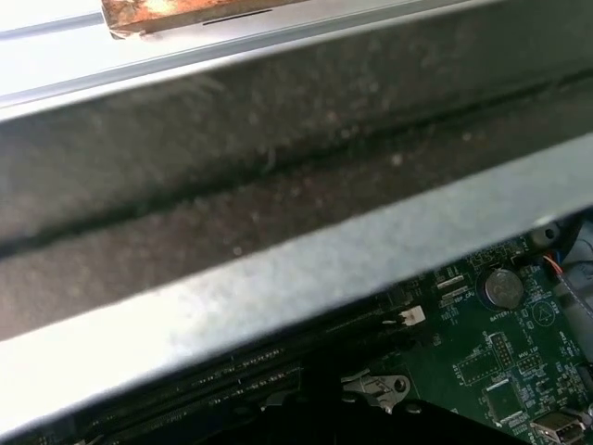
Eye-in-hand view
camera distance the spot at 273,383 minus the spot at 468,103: 132 mm
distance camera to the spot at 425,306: 177 mm
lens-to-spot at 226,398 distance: 156 mm
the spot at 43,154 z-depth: 22 mm
